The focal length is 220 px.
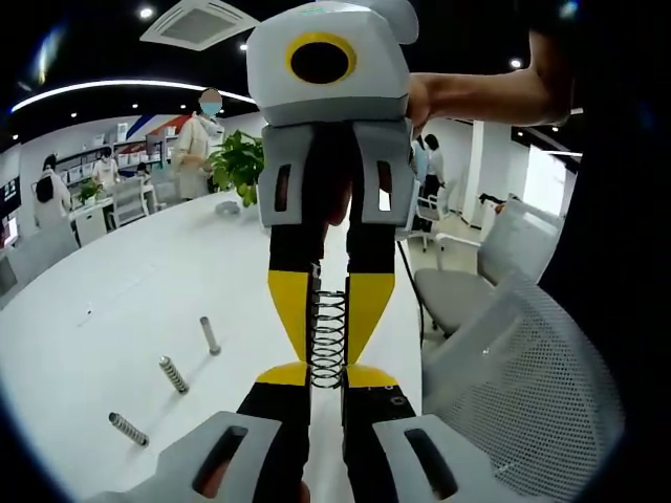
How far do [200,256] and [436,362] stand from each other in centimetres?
54.7

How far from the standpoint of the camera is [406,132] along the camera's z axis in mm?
99

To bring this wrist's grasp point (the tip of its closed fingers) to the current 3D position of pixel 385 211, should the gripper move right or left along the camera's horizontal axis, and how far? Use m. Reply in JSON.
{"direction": "right", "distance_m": 0.022}

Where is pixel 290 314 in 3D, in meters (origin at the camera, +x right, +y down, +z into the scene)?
(-0.018, 0.025, 0.101)

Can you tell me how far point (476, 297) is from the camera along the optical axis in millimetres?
882

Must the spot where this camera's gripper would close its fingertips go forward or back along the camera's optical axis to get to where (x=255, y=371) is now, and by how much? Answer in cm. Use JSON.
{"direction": "forward", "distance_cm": 12.0}

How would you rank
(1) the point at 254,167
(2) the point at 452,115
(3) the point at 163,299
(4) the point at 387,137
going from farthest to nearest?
1. (1) the point at 254,167
2. (3) the point at 163,299
3. (2) the point at 452,115
4. (4) the point at 387,137

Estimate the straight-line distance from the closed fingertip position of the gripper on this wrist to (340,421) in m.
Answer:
0.129

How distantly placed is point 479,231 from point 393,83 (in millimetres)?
4941

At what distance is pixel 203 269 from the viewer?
0.438m

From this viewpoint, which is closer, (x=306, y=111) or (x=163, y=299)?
(x=306, y=111)

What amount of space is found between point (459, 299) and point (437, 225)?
10.817ft

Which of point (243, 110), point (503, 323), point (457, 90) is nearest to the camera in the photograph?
point (457, 90)

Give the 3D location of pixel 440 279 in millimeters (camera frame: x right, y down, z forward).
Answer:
(558, 91, 1016)

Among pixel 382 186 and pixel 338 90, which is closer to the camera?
pixel 338 90

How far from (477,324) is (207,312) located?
0.389 meters

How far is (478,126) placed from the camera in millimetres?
3581

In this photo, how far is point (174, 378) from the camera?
17.0 centimetres

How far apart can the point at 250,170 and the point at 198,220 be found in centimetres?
31.1

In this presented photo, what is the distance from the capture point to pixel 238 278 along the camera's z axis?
1.380 ft

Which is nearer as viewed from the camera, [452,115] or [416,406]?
[452,115]

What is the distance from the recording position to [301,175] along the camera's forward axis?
0.107 meters

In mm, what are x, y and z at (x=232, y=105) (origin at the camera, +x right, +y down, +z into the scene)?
(-2800, -4471, 4753)

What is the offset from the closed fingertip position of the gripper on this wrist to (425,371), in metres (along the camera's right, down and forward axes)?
(0.122, 0.087, 0.131)

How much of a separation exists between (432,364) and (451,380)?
0.037 m

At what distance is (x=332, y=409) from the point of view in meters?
0.200

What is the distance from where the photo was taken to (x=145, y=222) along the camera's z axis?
2.465ft
